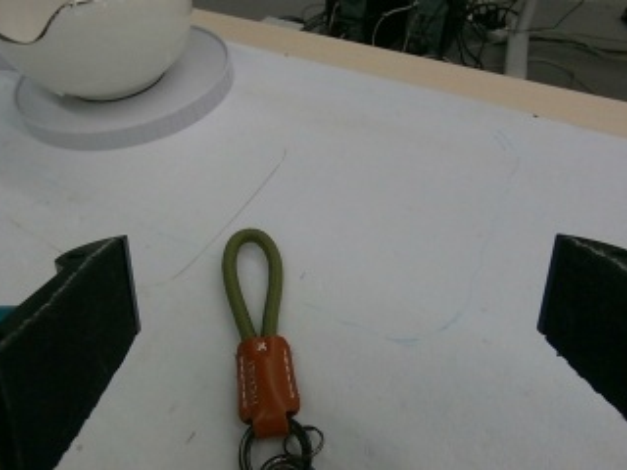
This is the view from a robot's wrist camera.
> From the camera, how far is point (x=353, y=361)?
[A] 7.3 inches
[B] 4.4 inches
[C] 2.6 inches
A
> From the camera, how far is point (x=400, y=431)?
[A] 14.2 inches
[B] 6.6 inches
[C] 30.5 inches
B
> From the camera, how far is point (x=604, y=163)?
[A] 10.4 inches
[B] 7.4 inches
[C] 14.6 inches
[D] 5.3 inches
A
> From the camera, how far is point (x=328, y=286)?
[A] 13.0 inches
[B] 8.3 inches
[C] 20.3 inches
B
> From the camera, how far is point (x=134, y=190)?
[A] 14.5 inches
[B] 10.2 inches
B
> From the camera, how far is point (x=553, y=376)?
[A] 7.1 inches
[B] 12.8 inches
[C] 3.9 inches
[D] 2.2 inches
A
